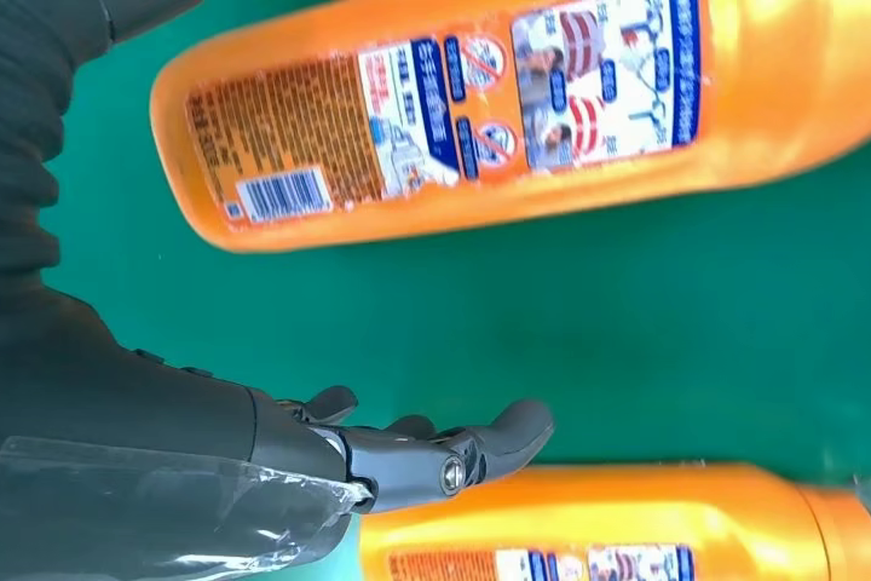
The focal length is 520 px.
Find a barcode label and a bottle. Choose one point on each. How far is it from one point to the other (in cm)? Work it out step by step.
Barcode label: pixel (280, 196), depth ≈ 18.7 cm
Bottle: pixel (373, 120), depth ≈ 16.9 cm
Gap across the image ≈ 4.1 cm
Depth gap = 18.7 - 16.9 = 1.8 cm
Total distance = √(gap across the image² + depth gap²) = √(4.1² + 1.8²) = 4.5 cm
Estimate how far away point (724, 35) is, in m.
0.143
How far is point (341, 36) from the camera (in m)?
0.163
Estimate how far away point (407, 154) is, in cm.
17.3
